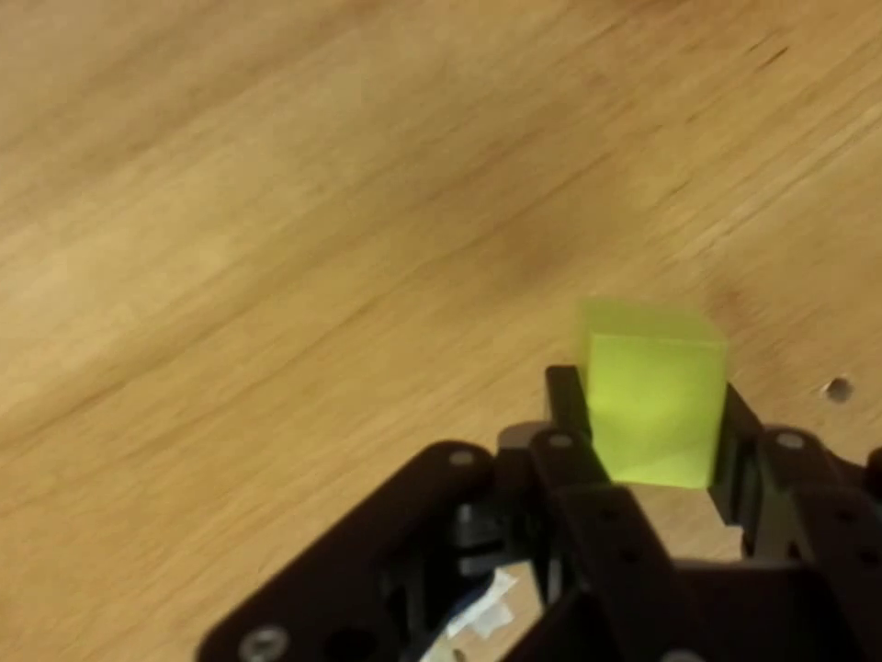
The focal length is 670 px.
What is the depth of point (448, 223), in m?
0.20
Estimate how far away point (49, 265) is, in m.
0.18
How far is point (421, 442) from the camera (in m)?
0.21
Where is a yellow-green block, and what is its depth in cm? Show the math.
Pixel: (655, 405)
Edges: (654, 304), (654, 485)
Size in the image = 485 − 304 = 181 px
Real size ≈ 4.2 cm
Depth = focal length × real size ÷ size in the image = 670 × 4.2 ÷ 181 = 15.5 cm
